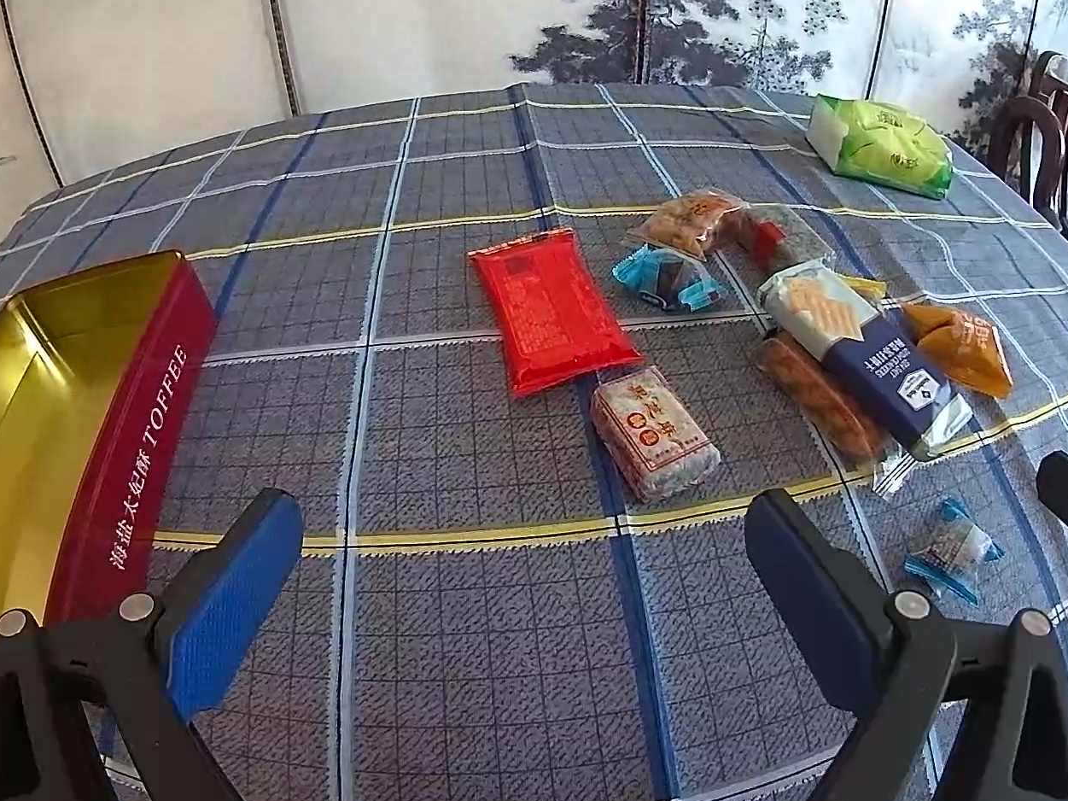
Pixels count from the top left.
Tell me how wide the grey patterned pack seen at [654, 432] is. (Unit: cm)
3.4 cm
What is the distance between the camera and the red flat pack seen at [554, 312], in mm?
255 mm
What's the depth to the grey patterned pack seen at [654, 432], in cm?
19.1 cm
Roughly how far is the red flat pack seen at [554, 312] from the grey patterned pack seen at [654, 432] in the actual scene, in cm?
8.7 cm
